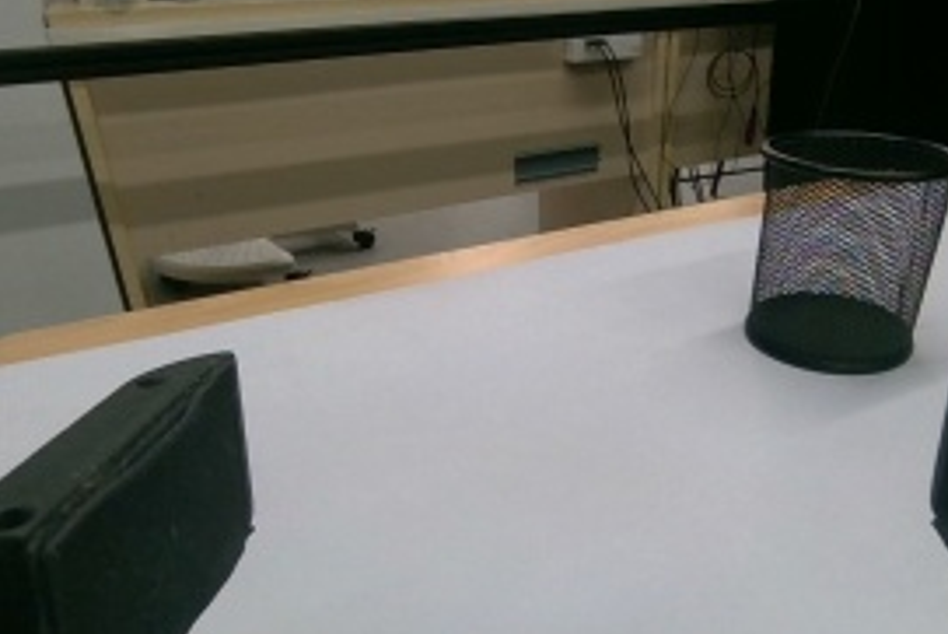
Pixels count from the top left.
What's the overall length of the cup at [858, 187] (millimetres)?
123 mm
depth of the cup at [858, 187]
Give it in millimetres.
323 mm
